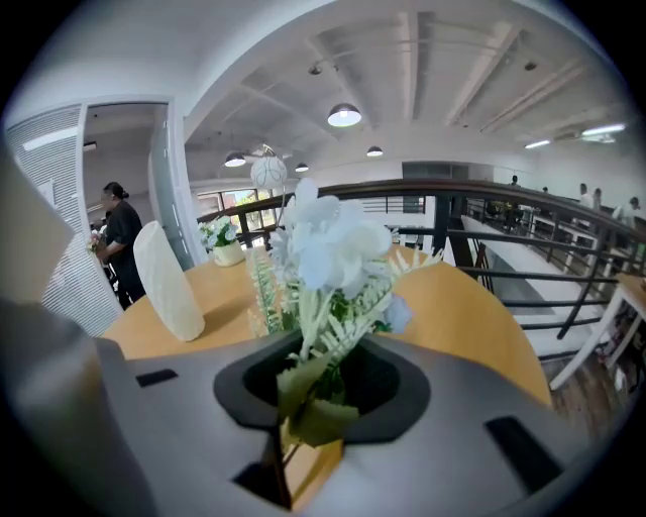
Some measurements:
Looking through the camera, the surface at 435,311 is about 0.2 m away.
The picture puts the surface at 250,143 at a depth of 3.9 m.
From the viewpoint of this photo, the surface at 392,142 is 4.1 m away.
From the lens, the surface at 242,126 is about 3.0 m away.
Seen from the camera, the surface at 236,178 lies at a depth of 4.2 m.
